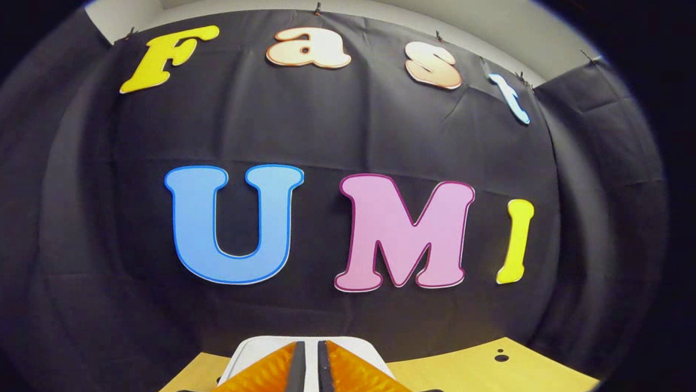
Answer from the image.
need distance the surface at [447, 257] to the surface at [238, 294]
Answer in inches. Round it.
21
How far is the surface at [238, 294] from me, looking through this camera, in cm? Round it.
48
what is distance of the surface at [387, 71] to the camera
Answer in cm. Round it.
59
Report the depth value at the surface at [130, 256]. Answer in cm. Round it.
42
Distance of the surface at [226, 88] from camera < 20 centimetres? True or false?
False.
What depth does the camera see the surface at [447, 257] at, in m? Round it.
0.57
